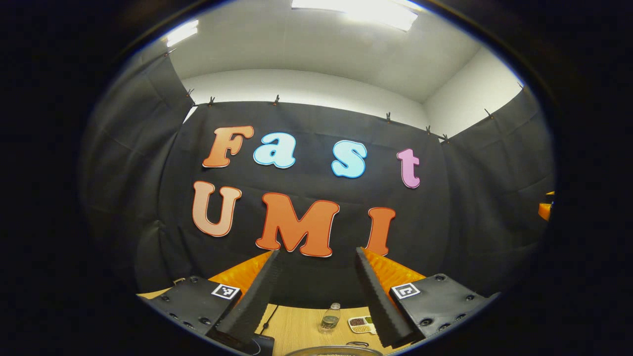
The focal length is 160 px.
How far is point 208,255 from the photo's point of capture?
53.9 centimetres

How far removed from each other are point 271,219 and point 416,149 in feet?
2.474

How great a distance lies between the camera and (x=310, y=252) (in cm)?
57.3

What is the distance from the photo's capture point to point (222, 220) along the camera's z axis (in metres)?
0.574

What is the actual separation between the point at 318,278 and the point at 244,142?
76.5cm

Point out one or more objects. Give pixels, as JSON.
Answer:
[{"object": "induction cooktop", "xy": [260, 343]}, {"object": "wooden table", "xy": [296, 326]}, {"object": "small glass bottle", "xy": [330, 316]}]

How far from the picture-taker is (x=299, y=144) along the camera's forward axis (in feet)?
2.131

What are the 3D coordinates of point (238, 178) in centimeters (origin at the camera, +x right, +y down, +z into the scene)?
(-33.0, -1.5, 62.2)

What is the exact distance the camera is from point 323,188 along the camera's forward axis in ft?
2.036

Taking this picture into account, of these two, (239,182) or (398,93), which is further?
(398,93)

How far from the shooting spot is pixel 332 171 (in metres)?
0.633

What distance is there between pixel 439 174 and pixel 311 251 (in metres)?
0.752

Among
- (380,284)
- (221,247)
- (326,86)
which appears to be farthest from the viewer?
(326,86)

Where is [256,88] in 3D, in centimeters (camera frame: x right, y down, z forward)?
(-74.4, -133.2, 158.2)

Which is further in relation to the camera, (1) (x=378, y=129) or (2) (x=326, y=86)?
(2) (x=326, y=86)

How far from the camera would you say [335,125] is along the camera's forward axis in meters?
0.654

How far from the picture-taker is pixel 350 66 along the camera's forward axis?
160.6 centimetres

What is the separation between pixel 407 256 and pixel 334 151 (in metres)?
0.667
